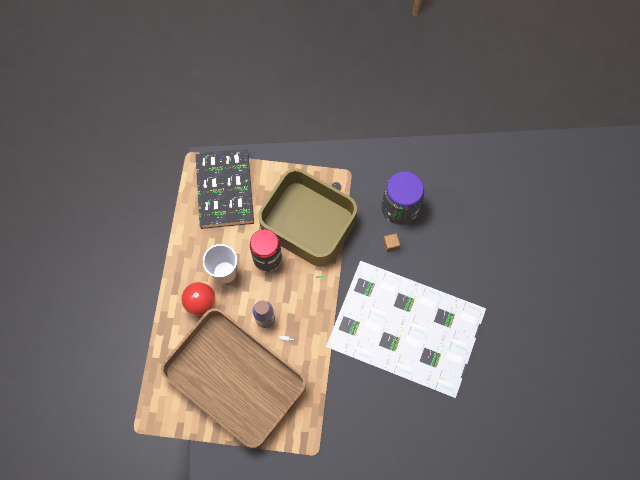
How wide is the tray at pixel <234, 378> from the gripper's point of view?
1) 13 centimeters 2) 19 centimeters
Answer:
2)
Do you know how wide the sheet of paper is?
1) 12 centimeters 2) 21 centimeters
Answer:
2)
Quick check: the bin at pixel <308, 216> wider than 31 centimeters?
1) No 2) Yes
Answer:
1)
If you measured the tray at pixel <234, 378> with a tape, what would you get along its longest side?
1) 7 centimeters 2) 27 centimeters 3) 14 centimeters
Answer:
2)
